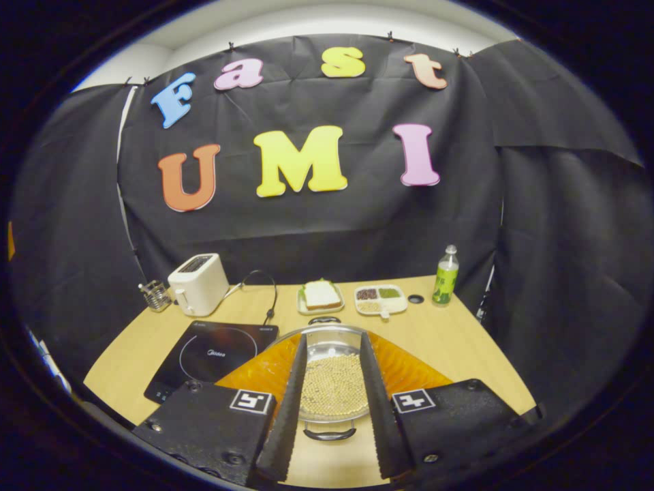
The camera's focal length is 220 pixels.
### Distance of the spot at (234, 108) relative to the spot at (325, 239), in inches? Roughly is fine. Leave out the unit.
30

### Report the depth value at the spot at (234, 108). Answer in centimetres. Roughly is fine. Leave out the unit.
69

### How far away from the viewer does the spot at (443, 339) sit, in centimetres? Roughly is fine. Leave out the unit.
46

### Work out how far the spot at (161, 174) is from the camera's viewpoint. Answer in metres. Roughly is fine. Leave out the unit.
0.69

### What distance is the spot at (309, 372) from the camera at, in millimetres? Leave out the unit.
395

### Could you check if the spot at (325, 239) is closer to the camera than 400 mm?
no

